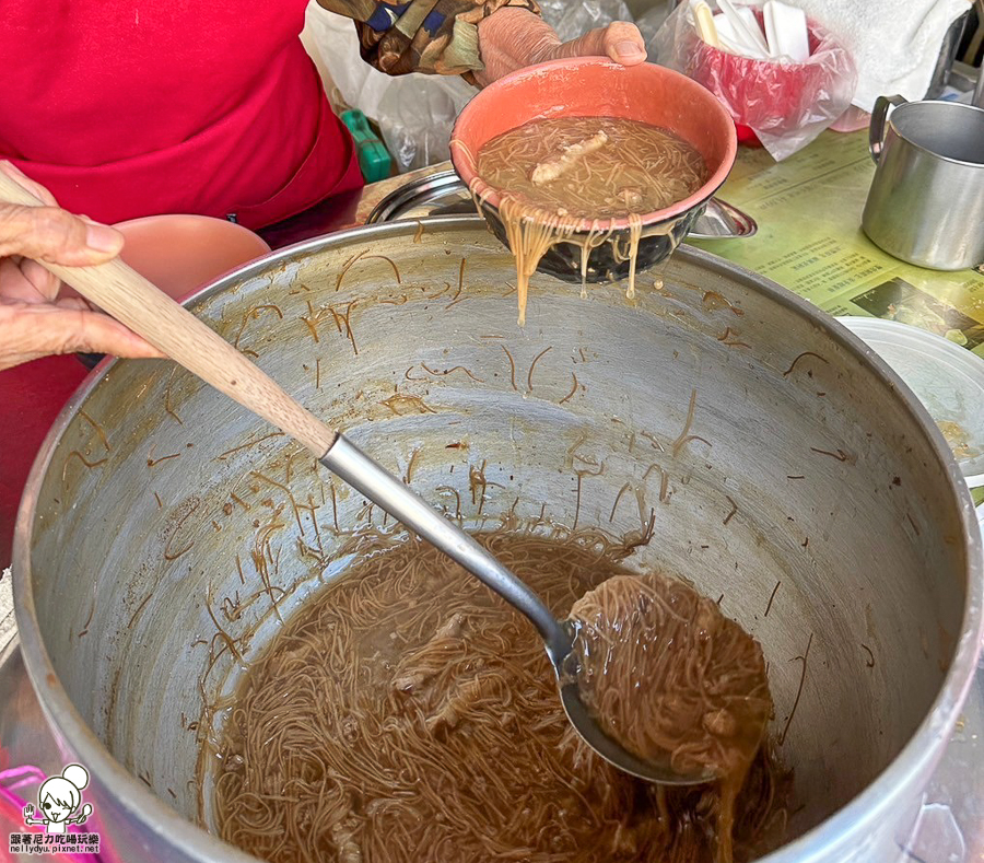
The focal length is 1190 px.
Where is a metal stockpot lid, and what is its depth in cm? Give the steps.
Position in the image: (460, 203)
Opposite edges: (385, 197), (756, 223)
Apparent size = sqrt((756 - 385)^2 + (223 - 197)^2) = 372 px
Actual size ≈ 25.0 cm
Depth = focal length * actual size / apparent size = 1190 * 25.0 / 372 = 80.0 cm
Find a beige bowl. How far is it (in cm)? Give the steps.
Position in the image: (185, 249)
Opposite edges: (62, 289), (268, 247)
Apparent size = sqrt((268 - 62)^2 + (289 - 247)^2) = 210 px
Actual size ≈ 12.5 cm
Depth = focal length * actual size / apparent size = 1190 * 12.5 / 210 = 70.8 cm
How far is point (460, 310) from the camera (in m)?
0.756
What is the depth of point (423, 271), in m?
0.729
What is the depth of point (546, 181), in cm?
63.0
